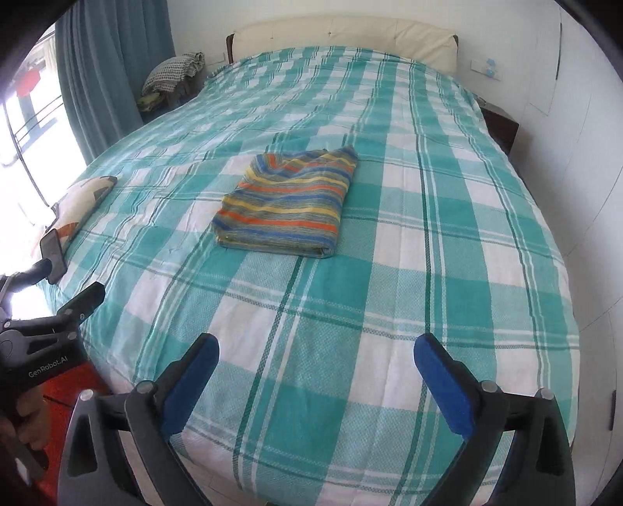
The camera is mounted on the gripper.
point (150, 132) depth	854mm
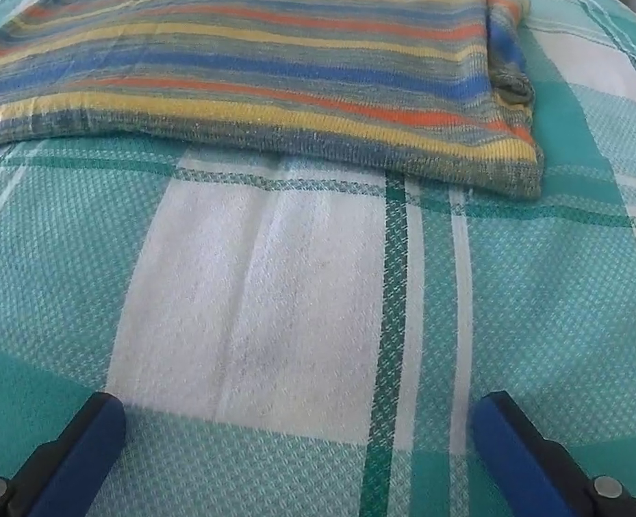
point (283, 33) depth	196mm
